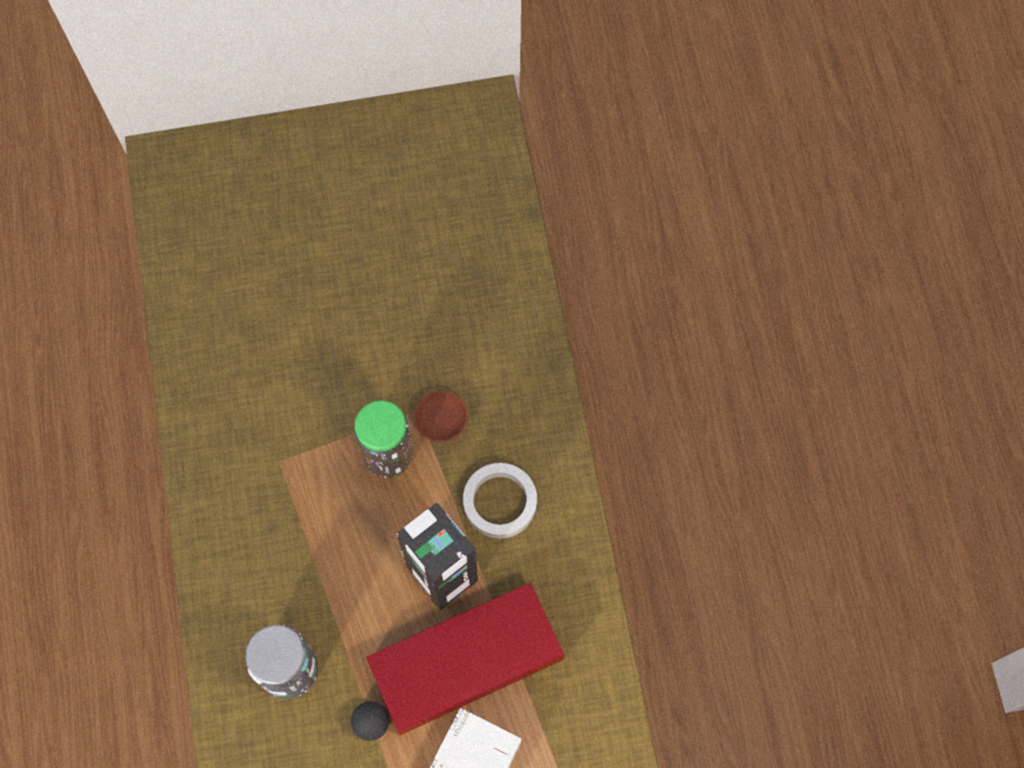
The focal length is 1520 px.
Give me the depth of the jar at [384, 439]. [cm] 203
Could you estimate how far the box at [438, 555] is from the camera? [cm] 192
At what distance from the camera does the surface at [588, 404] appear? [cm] 315
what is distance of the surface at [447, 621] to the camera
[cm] 205
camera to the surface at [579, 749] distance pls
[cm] 204
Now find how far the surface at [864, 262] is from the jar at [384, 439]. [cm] 157
